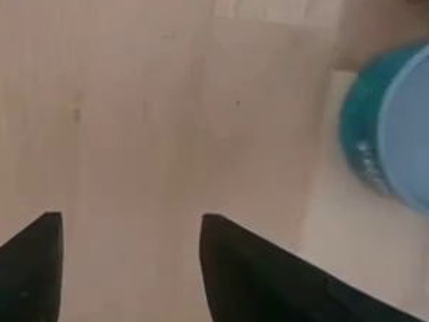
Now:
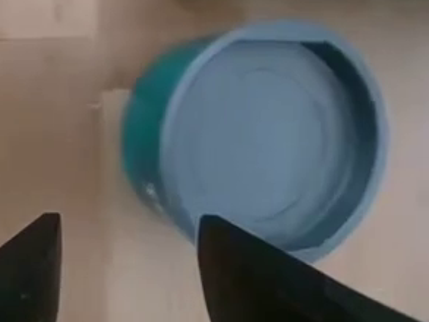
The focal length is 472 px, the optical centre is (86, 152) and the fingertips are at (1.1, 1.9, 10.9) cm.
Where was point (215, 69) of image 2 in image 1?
out of view
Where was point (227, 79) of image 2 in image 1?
out of view
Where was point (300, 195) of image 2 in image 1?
out of view
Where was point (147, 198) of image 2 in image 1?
[359, 165]
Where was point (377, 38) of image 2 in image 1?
out of view
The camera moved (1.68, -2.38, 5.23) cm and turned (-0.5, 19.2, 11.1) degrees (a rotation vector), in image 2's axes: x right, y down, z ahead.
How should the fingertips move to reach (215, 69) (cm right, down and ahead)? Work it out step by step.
Same point in image 1: out of view, so can't triangulate
Depth ≈ 12.0 cm
Right of the camera = (x - centre x) * depth / focal length = (215 - 86) * 12.0 / 472 = 3.3 cm
Down from the camera = (y - centre y) * depth / focal length = (69 - 152) * 12.0 / 472 = -2.1 cm
From the fingertips = (right, down, depth) - fingertips = (3.3, -2.1, 12.0) - (1.1, 1.9, 10.9) = (2.2, -4.0, 1.1) cm
Between the fingers? no
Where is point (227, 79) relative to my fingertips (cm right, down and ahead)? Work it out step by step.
Same point in image 1: out of view, so can't triangulate
Depth ≈ 12.2 cm
Right of the camera = (x - centre x) * depth / focal length = (227 - 86) * 12.2 / 472 = 3.6 cm
Down from the camera = (y - centre y) * depth / focal length = (79 - 152) * 12.2 / 472 = -1.9 cm
From the fingertips = (right, down, depth) - fingertips = (3.6, -1.9, 12.2) - (1.1, 1.9, 10.9) = (2.5, -3.8, 1.3) cm
Between the fingers? no
